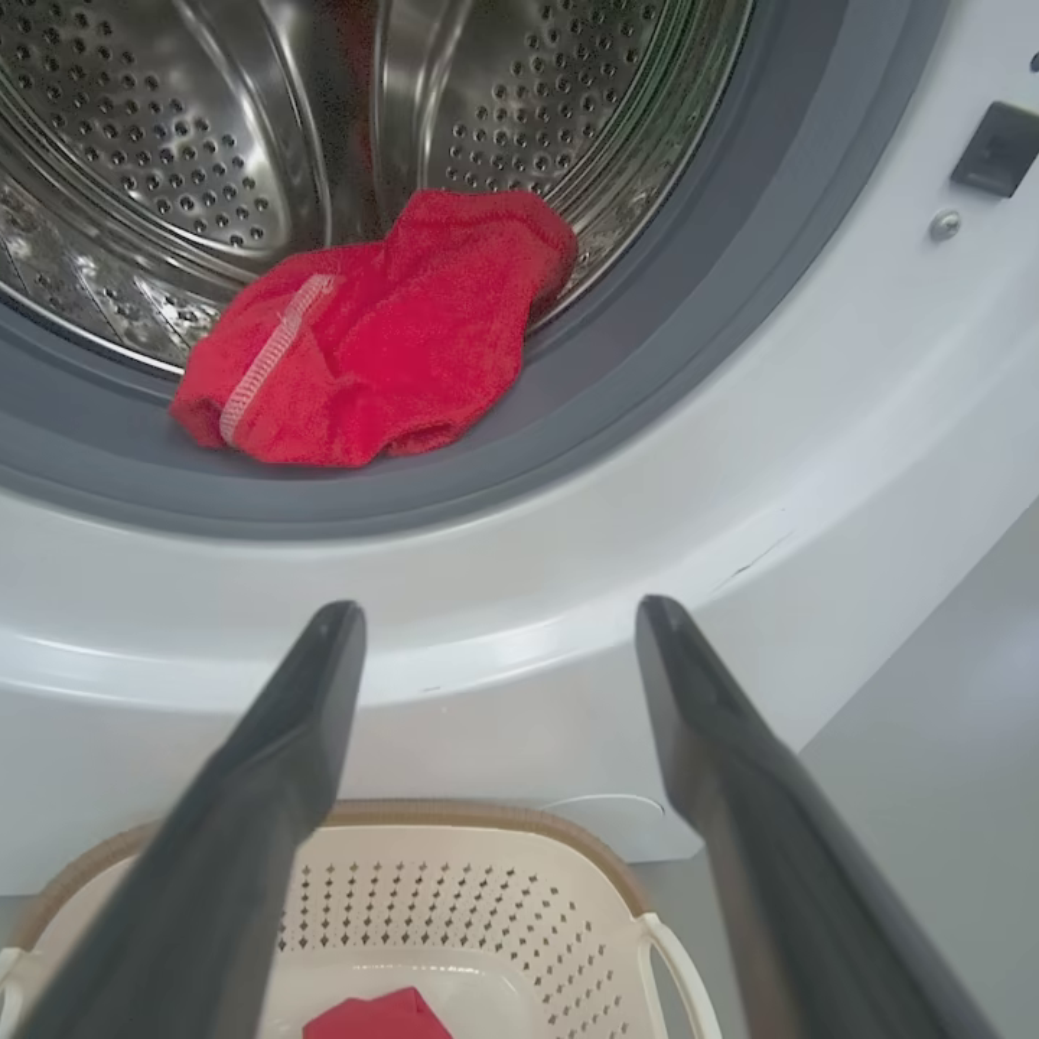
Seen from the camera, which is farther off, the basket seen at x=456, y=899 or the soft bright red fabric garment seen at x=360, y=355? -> the basket
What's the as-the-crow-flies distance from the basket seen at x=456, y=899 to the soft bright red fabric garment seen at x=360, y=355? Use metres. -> ~0.316 metres
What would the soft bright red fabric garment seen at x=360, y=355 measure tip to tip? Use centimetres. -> ~16.1 centimetres
